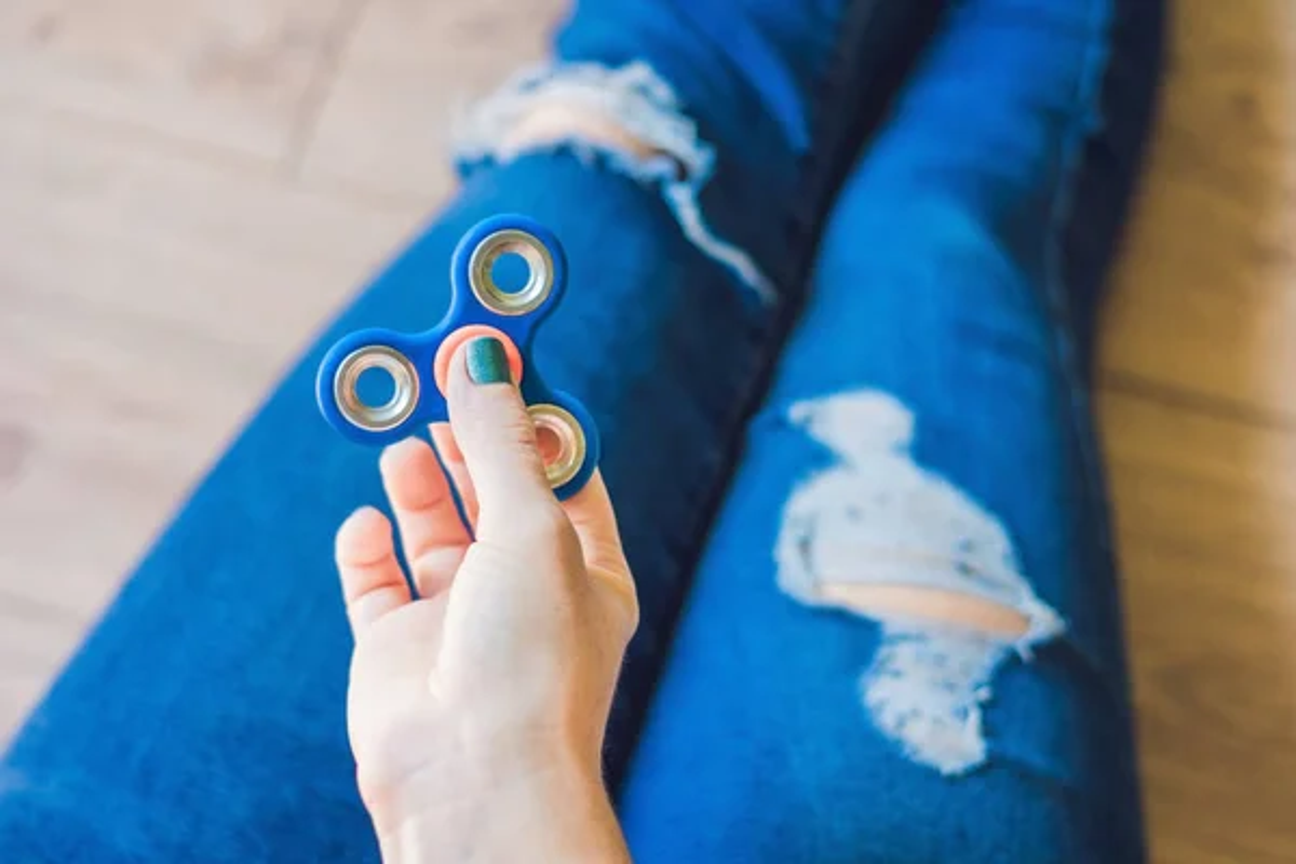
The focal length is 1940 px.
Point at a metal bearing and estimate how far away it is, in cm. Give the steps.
Position in the image: (385, 409)
Edge pixels: (335, 374), (417, 402)
Span in pixels = √((417 - 335)² + (402 - 374)²) = 87 px
Actual span ≈ 2.2 cm
Depth = focal length × actual span / span in pixels = 1940 × 2.2 / 87 = 49.1 cm
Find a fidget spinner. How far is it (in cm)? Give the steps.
Position in the image: (448, 335)
Edge pixels: (322, 411), (560, 299)
Span in pixels = √((560 - 322)² + (411 - 299)²) = 263 px
Actual span ≈ 6.7 cm
Depth = focal length × actual span / span in pixels = 1940 × 6.7 / 263 = 49.4 cm
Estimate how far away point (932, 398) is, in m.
0.634
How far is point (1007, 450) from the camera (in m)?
0.623
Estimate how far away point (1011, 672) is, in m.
0.568
